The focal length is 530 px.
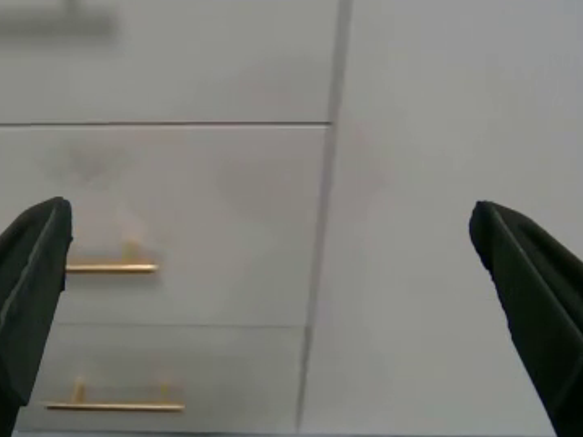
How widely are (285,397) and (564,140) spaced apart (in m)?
0.45

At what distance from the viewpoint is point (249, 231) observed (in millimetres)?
475

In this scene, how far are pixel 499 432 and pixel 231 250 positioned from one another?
0.55 meters

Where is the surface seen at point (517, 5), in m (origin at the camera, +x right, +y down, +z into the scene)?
(0.141, -0.134, 0.351)

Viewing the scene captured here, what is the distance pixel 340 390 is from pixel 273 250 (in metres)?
0.28

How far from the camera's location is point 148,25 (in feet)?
1.10

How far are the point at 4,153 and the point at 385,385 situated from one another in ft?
1.69

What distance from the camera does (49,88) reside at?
1.168 feet

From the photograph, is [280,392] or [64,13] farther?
[280,392]

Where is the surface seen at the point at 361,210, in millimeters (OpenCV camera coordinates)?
(59, -7, 470)

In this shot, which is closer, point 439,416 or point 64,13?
point 64,13

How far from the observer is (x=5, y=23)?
32.1 centimetres

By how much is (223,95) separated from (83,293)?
0.27 metres

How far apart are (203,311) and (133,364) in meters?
0.14

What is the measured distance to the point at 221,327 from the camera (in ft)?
1.88

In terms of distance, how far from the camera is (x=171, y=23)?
336mm

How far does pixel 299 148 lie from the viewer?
415 mm

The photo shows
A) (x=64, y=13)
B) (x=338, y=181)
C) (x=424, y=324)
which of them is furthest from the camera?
(x=424, y=324)

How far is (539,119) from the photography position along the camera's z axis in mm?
417

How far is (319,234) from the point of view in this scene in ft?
1.59

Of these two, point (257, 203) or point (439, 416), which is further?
point (439, 416)

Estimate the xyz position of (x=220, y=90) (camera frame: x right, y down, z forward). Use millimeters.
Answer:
(-52, -91, 373)

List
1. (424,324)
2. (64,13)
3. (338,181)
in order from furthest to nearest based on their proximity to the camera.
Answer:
(424,324) → (338,181) → (64,13)
